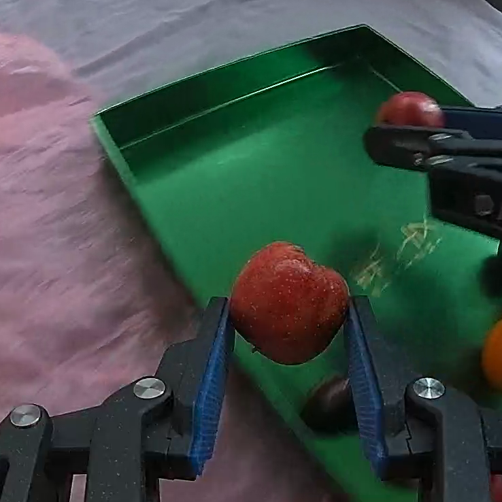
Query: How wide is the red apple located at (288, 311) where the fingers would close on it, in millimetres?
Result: Best guess: 31 mm.
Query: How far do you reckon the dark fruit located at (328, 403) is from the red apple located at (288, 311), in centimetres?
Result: My estimate is 6.9 cm.
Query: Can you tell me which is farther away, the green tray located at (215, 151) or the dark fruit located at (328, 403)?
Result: Probably the green tray.
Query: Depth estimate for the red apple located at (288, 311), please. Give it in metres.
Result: 0.106 m or so.
